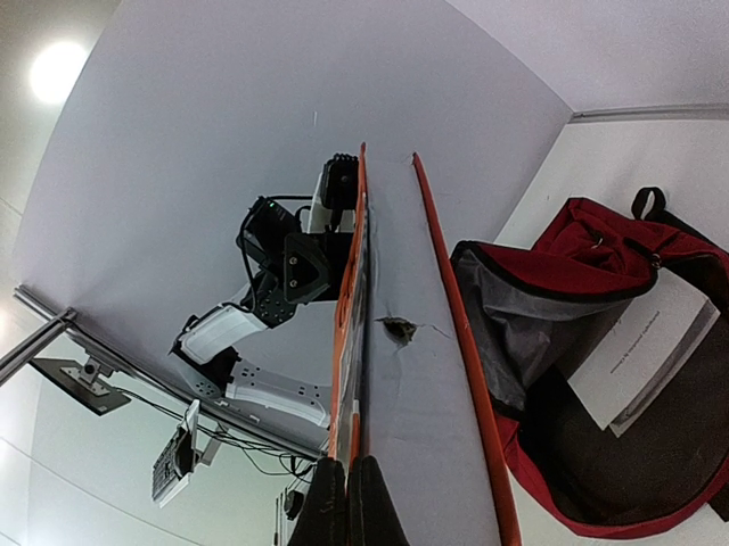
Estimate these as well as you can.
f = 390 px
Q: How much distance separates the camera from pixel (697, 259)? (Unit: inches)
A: Around 11.7 in.
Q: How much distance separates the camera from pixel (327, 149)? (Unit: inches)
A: Around 29.4 in.
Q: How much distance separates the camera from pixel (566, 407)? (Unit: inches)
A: Around 16.1 in.
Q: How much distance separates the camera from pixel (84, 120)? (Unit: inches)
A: Around 25.7 in.
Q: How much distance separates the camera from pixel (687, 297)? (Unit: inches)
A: Around 11.7 in.
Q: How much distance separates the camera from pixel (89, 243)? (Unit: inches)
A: Around 28.5 in.
